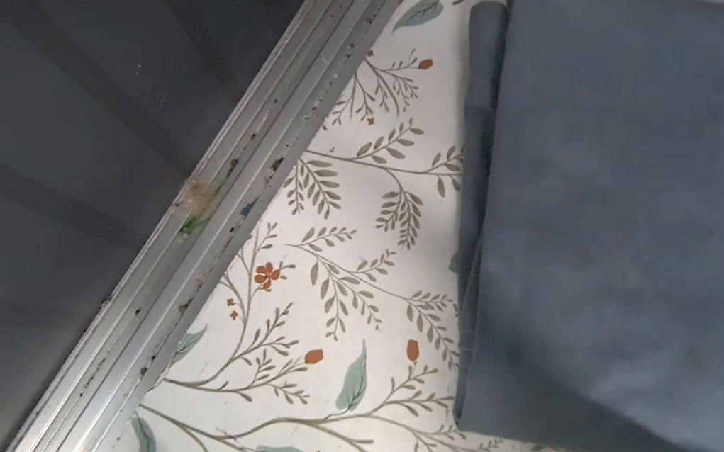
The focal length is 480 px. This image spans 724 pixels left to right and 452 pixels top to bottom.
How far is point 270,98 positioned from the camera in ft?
1.07

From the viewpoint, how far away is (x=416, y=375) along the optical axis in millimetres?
234

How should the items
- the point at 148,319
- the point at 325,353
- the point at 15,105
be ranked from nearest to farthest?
the point at 15,105
the point at 325,353
the point at 148,319

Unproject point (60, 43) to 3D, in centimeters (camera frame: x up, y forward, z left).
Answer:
(7.0, 20.3, 12.4)

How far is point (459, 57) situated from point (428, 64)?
0.02m

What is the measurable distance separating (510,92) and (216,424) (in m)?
0.21

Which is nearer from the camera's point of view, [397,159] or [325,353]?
[325,353]

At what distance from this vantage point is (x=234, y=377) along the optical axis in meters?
0.24

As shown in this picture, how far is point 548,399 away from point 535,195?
8.5 centimetres

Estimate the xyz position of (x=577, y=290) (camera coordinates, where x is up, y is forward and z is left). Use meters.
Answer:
(-0.027, 0.209, -0.096)

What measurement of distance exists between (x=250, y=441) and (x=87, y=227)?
141mm

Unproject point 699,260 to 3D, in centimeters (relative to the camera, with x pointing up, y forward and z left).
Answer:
(-1.5, 20.8, -15.0)

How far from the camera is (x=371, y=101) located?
10.73 inches

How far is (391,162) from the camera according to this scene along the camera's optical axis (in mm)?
263

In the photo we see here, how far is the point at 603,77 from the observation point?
9.24 inches

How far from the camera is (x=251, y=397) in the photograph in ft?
0.78

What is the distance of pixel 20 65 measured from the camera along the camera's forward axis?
19.3 cm

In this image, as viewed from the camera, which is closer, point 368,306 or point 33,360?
point 368,306

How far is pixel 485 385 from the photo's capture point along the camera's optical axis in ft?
0.67

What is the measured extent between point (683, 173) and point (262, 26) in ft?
0.85

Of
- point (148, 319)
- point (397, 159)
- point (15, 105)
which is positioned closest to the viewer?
point (15, 105)

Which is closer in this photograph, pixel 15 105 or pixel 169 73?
pixel 15 105

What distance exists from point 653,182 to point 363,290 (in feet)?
0.48
